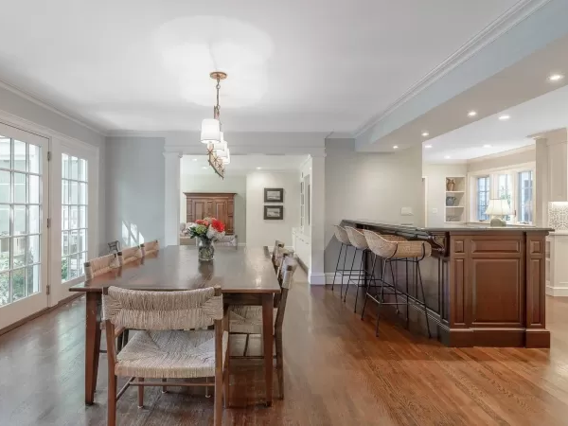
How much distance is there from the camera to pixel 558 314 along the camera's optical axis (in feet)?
14.6

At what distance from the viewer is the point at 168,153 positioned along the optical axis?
574cm

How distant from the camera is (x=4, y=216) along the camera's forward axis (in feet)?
11.3

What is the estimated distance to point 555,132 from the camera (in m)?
5.63

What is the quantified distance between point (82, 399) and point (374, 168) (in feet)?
16.3

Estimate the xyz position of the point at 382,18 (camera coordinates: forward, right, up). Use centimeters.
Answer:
(240, 61, 121)

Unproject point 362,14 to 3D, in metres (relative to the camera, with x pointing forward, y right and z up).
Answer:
(2.35, 0.47, 1.21)

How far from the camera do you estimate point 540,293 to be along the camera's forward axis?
3371mm

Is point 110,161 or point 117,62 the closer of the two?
point 117,62

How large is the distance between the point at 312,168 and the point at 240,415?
167 inches

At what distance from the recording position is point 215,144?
3.40 metres

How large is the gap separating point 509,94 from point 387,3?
150 cm

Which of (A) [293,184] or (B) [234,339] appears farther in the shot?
(A) [293,184]

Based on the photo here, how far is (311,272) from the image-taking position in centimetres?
593

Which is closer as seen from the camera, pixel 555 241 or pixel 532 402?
pixel 532 402

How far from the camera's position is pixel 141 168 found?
18.8 feet

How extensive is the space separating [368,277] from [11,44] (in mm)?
4955

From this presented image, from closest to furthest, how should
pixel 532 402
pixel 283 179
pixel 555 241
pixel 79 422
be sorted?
pixel 79 422 → pixel 532 402 → pixel 555 241 → pixel 283 179

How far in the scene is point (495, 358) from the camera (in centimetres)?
312

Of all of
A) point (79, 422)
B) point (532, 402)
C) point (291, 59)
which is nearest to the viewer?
point (79, 422)

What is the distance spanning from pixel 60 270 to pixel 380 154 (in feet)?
15.7

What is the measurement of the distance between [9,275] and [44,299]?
2.22ft

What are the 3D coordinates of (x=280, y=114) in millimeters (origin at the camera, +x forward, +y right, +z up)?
(4677, -47, 1221)
